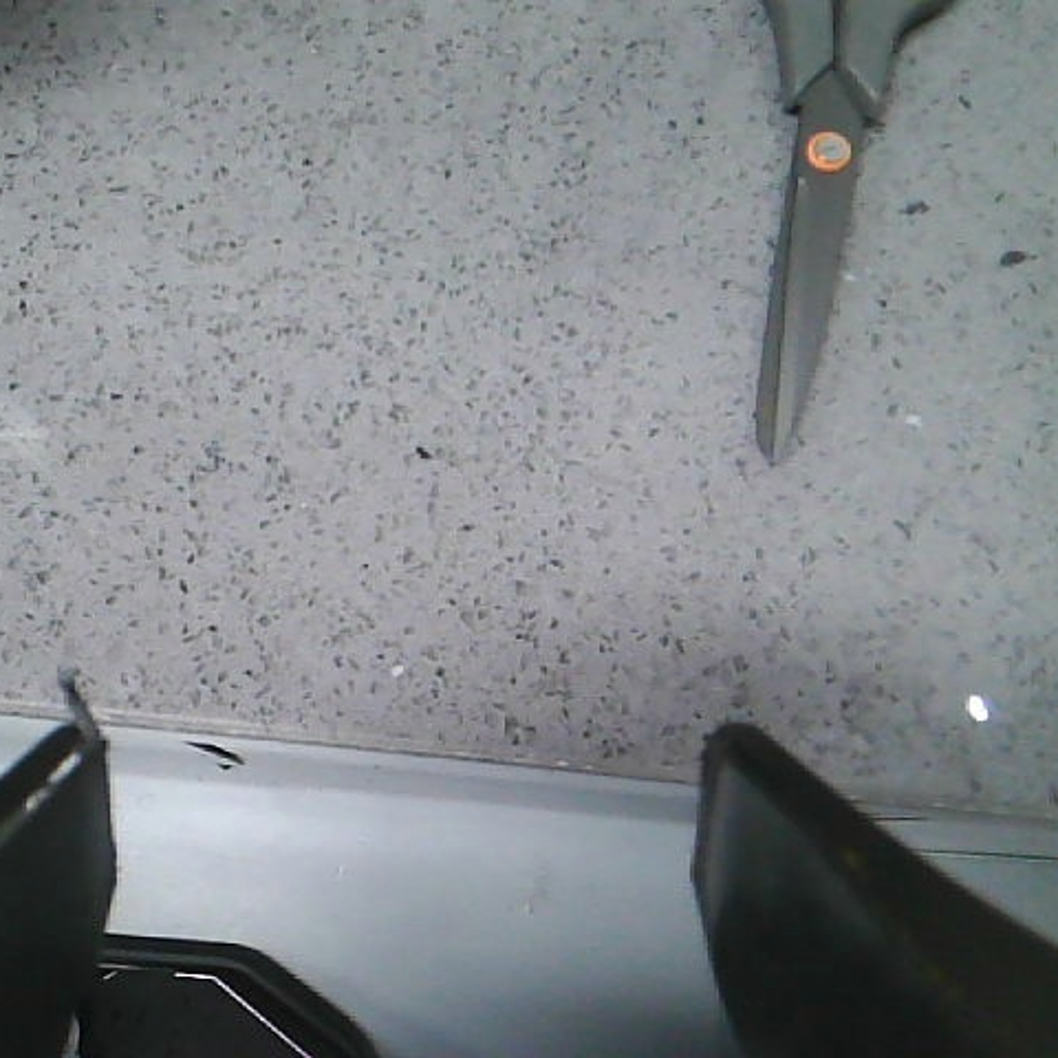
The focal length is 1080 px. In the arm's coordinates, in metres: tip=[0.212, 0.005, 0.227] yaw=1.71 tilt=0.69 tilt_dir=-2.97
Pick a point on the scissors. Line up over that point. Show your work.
Scissors: at (838, 45)
Spot straight below the gripper: (435, 833)
Offset right in the picture ≈ 0.110 m
Offset up in the picture ≈ 0.191 m
Picture right, in the arm's axes = (cos(yaw), sin(yaw)) = (cos(1.71), sin(1.71)) = (-0.139, 0.990)
Picture up, in the arm's axes = (-sin(yaw), cos(yaw)) = (-0.990, -0.139)
Move = offset right · picture right + offset up · picture up = 0.110 · (-0.139, 0.990) + 0.191 · (-0.990, -0.139) = (-0.204, 0.082) m
Goal = tip + move = (0.212, 0.005) + (-0.204, 0.082) = (0.008, 0.087) m
Length of the move = √((-0.204)² + 0.082²) = 0.220 m
Lined up to begin with (within 0.02 m)? 0.220 ≥ 0.02, so no
